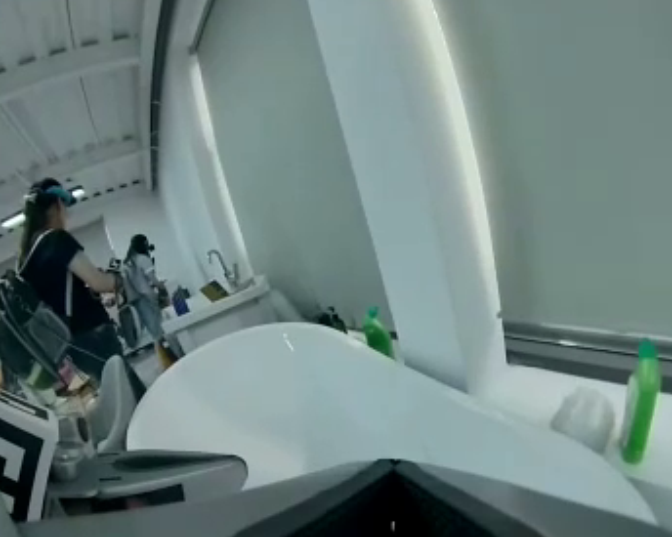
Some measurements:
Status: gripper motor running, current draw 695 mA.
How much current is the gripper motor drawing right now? The gripper motor is drawing 695 mA.
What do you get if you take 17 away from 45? Taking 17 away from 45 leaves 28.
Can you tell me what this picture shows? It shows a bright indoor room with a large smooth white surface in front, green bottles near the windows, and two people wearing headgear standing in the background on the left.
What's the distance to the spot at pixel (542, 430) from the camera position? Report lengths in cm. 36.2 centimetres
Okay, how far behind the spot at pixel (284, 399) does the spot at pixel (284, 225) sit? Report lengths in cm. 43.0 centimetres
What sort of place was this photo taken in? It was taken indoors, in a bright white room with covered windows and a counter with a tap.
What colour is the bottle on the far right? The bottle is green.
